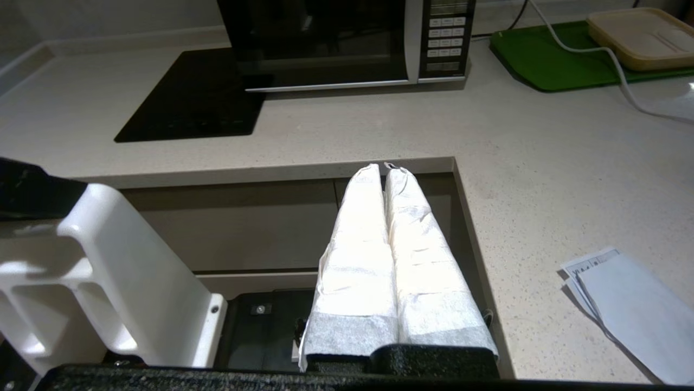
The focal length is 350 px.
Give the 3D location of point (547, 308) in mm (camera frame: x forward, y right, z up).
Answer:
(426, 246, -136)

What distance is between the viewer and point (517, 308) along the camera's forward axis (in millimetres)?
430

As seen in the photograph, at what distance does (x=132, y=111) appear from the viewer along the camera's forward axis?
835 millimetres

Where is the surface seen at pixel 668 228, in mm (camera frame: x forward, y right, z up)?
(480, 446, -44)

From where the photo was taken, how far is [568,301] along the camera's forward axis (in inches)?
16.87

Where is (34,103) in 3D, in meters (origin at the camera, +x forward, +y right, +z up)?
(0.913, -0.816, 0.245)

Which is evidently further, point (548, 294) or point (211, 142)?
point (211, 142)

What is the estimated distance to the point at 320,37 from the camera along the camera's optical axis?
686 mm

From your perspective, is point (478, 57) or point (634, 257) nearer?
point (634, 257)

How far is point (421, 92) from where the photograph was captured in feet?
2.530

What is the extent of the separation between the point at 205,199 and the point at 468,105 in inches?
22.60

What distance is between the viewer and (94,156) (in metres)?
0.726

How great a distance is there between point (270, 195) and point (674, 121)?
2.500 ft

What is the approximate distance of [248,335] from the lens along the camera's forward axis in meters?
0.490

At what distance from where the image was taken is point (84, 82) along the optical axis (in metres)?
0.966

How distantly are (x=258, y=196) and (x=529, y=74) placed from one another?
641 millimetres

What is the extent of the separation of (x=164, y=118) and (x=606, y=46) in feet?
3.343

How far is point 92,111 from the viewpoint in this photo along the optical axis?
2.805ft

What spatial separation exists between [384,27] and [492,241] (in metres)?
0.444

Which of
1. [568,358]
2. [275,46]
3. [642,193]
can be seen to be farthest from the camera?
[275,46]

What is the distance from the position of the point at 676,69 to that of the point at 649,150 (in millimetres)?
286

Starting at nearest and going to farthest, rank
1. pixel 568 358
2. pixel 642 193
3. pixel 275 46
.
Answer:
pixel 568 358, pixel 642 193, pixel 275 46

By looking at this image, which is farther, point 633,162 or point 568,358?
point 633,162
